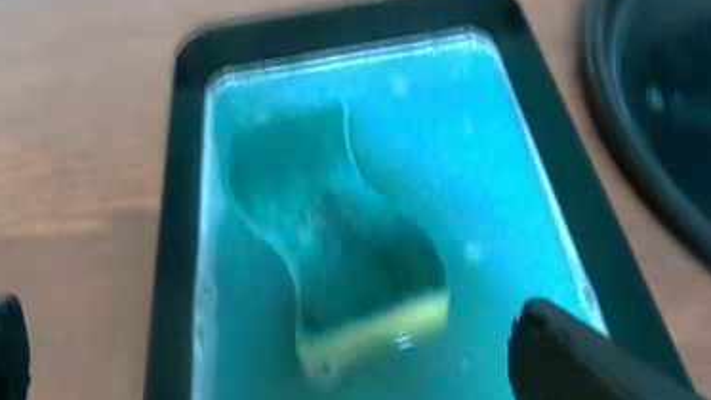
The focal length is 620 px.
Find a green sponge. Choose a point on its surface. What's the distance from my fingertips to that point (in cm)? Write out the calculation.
Where the fingertips would meet: pixel (263, 331), depth ≈ 9.5 cm
Green sponge: pixel (361, 256), depth ≈ 25.7 cm
Forward = object depth - fingertip depth = 25.7 - 9.5 = 16.2 cm
Right of the fingertips ≈ 3.9 cm
Down from the fingertips ≈ 2.6 cm
Distance = √(forward² + right² + down²) = √(16.2² + 3.9² + 2.6²) = 16.9 cm
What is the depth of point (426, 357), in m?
0.25
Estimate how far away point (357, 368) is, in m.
0.26
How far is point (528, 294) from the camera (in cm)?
26.1
